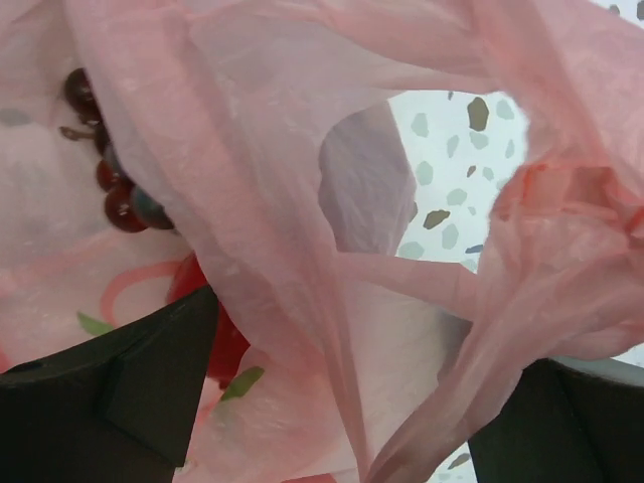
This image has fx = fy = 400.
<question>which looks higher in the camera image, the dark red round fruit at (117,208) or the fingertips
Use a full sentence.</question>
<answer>The dark red round fruit at (117,208) is higher in the camera image.</answer>
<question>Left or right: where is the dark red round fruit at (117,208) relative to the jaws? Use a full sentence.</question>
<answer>Measured against the claw, the dark red round fruit at (117,208) lies left.</answer>
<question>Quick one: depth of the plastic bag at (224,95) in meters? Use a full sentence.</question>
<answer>In camera coordinates, the plastic bag at (224,95) has a depth of 0.168 m.</answer>
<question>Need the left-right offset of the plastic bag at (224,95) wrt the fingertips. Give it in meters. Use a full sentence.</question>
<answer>Laterally, the plastic bag at (224,95) lies away from the gripper tips by 0.044 m to the left.</answer>
